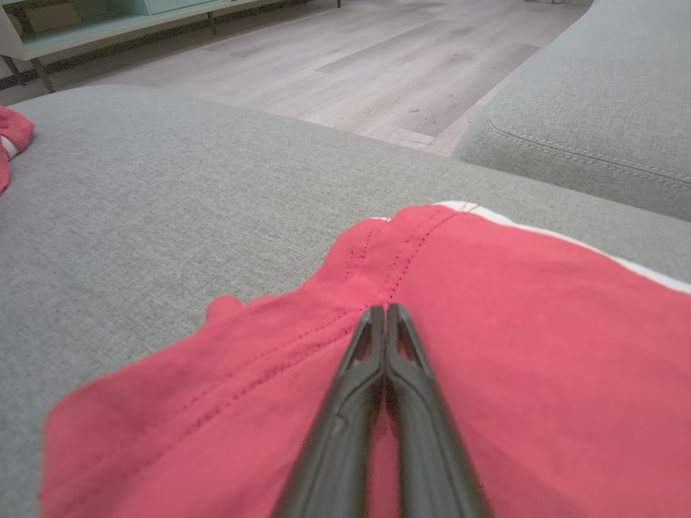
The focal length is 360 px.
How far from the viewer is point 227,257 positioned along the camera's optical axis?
0.154 m

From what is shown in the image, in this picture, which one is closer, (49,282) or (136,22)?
(49,282)

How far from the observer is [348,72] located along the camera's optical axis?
1.530 metres

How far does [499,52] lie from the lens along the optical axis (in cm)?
165.8

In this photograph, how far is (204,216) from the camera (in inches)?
7.03

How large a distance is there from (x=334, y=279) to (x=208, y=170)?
0.435 feet

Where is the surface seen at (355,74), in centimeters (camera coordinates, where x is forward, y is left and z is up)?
(150.0, -4.6, 74.8)

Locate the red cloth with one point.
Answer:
[568, 345]

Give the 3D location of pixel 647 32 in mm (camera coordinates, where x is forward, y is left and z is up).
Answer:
(474, -430, 326)

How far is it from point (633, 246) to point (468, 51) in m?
1.859

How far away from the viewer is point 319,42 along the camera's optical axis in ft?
6.163

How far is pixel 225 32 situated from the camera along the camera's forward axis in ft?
7.057

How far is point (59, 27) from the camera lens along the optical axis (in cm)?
163.1

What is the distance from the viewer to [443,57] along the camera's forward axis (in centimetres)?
163.0

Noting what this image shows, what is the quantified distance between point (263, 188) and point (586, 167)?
0.934 ft

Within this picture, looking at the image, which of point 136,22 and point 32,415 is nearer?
point 32,415

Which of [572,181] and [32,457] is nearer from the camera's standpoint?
[32,457]

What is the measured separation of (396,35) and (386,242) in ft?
7.139
